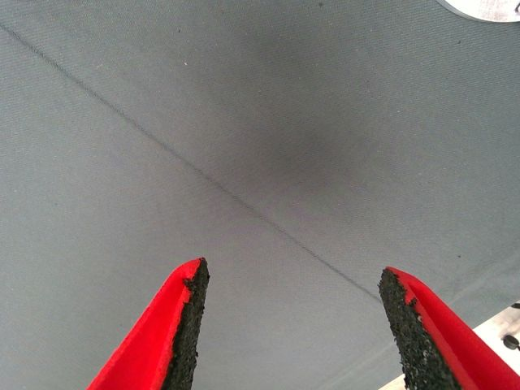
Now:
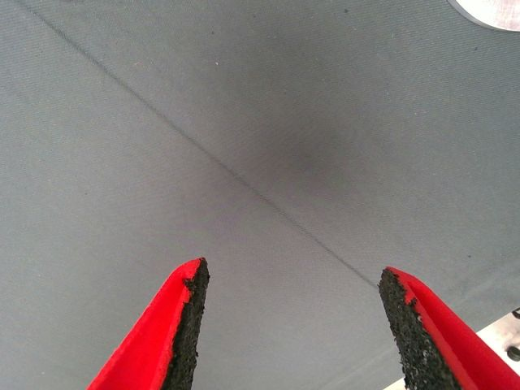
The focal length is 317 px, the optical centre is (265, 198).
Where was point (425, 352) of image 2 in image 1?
on the gripper
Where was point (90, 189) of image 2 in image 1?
[60, 199]
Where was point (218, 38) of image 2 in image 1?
[186, 37]
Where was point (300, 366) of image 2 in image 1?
[290, 371]
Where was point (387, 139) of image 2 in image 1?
[369, 139]
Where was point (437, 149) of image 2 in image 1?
[422, 148]
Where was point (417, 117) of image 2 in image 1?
[400, 115]
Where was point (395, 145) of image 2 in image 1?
[378, 144]
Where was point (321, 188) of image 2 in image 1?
[303, 192]
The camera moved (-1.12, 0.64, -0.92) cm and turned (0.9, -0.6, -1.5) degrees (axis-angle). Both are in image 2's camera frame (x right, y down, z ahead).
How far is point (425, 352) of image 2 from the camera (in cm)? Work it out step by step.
Same point in image 1: it moves with the camera, so can't triangulate
Depth by eye ≈ 7.0 cm
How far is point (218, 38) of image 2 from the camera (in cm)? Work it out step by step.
Same point in image 1: (186, 37)
Lens distortion: small
Corrected for the turn = (186, 37) rotated by (-0.9, 0.6, 1.5) degrees = (194, 42)
Parallax in x = 194 - 218 = -24 px
Pixels from centre = 194 - 265 = -71 px
Depth = (focal length · move right - pixels from centre · move ahead) / parallax = (317 · (-1.12) - (-71) · (-0.92)) / (-24) = (-355.04 - 65.32) / (-24) = -420.36 / (-24) = 17.5 cm
